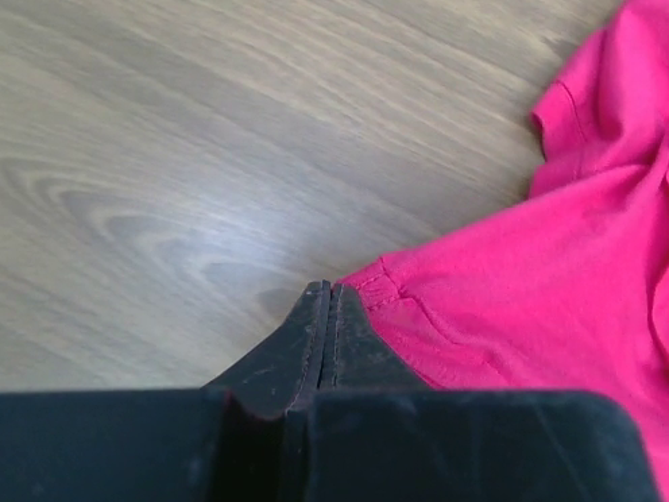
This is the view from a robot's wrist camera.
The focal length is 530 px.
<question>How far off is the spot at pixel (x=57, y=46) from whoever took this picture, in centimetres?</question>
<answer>Around 23 centimetres.</answer>
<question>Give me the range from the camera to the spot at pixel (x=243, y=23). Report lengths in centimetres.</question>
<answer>Maybe 23 centimetres.</answer>
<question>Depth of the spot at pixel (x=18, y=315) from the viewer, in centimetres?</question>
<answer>That's 22 centimetres.</answer>
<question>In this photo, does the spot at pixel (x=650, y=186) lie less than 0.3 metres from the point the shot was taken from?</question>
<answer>Yes.</answer>
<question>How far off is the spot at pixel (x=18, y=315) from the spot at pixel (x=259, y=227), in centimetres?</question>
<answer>roughly 10 centimetres</answer>
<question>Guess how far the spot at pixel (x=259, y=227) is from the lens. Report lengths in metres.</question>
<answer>The depth is 0.23 metres.</answer>
